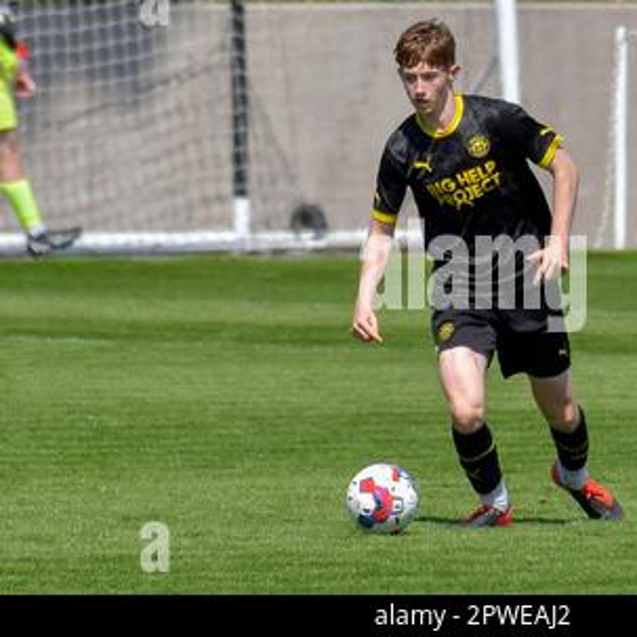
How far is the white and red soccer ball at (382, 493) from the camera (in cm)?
1781.2
